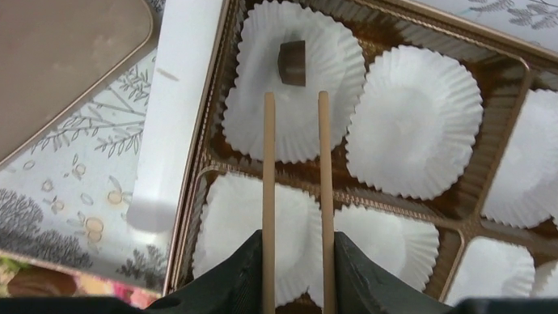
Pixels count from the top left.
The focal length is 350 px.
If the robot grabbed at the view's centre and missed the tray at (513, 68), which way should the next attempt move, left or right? Right.
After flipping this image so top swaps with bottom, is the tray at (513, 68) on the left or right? Right.
